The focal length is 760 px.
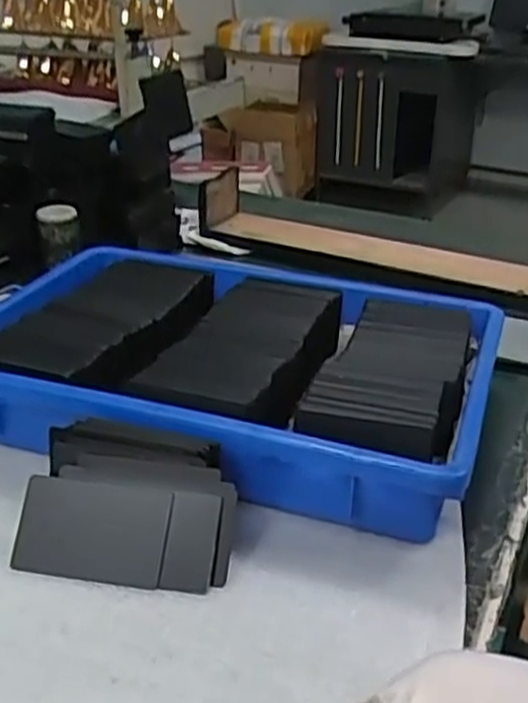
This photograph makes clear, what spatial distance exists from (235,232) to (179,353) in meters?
0.355

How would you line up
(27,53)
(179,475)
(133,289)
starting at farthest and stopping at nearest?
(27,53), (133,289), (179,475)

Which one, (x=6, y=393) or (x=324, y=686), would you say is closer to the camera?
(x=324, y=686)

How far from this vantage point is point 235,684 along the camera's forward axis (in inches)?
14.04

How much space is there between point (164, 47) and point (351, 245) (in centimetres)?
143.5

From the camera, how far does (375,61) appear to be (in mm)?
2530

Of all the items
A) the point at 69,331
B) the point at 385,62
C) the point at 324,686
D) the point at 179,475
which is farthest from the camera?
the point at 385,62

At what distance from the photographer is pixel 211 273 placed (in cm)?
65.1

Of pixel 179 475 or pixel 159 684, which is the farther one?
pixel 179 475

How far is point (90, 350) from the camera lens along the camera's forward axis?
537mm

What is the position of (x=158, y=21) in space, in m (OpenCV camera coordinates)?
(-0.249, -0.783, 1.875)

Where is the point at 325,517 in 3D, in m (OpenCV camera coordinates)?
(0.037, 0.101, 0.455)

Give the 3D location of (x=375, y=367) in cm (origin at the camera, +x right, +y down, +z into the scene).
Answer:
(7.6, 1.1, 51.7)

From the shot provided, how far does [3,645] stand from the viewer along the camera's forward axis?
1.227ft

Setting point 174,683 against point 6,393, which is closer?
point 174,683

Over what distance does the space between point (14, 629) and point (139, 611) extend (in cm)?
6.3

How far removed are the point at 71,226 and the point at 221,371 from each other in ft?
1.086

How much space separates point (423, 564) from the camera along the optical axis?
0.424 metres

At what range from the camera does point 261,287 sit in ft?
2.084

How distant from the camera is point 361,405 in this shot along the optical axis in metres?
0.475

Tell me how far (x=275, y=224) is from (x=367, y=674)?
59.8cm

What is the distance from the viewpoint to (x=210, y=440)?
1.442 feet

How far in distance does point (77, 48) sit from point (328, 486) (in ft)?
5.828
